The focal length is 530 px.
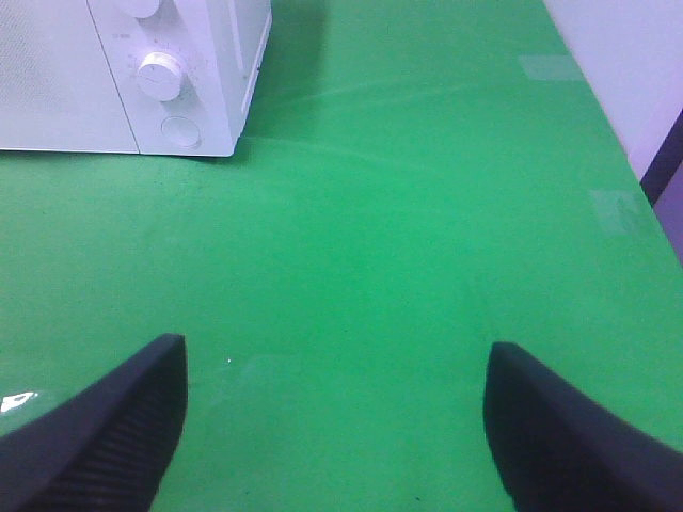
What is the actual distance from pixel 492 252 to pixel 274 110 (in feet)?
0.968

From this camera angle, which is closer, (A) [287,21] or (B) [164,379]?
(B) [164,379]

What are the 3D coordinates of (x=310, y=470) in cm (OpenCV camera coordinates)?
(-2.1, 15.1, 34.6)

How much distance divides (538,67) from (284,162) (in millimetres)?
352

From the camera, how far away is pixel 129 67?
1.509 feet

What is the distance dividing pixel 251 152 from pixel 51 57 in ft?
0.630

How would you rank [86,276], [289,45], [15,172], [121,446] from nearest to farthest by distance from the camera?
1. [121,446]
2. [86,276]
3. [15,172]
4. [289,45]

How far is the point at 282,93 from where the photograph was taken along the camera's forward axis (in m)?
0.628

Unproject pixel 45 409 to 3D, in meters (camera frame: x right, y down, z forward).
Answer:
(-0.205, 0.119, 0.372)

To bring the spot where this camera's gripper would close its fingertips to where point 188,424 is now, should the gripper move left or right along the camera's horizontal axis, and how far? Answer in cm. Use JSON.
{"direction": "left", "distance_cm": 10.5}

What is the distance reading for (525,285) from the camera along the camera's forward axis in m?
0.444

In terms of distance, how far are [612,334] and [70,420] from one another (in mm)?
417

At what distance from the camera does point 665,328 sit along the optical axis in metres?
0.416

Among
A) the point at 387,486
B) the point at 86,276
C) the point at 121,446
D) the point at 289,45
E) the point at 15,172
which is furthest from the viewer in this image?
the point at 289,45

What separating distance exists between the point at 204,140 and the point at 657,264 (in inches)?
16.59

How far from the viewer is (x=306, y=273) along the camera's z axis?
0.451 metres

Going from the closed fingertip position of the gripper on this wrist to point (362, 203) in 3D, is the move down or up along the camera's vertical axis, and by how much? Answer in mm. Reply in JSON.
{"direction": "up", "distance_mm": 64}

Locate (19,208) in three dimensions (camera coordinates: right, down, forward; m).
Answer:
(-0.298, -0.026, 0.498)

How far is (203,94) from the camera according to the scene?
476mm

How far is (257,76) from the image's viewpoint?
65.2 centimetres

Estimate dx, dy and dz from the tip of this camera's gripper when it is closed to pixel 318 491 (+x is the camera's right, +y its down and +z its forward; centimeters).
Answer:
(-1.5, 12.9, 21.7)

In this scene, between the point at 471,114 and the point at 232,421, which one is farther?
the point at 471,114

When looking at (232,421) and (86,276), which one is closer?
(232,421)

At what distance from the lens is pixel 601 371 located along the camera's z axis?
39.2 cm

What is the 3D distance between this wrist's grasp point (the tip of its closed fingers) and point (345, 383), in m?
0.275

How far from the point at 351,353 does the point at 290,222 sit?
14.6 centimetres

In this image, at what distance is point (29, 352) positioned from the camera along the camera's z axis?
0.402m
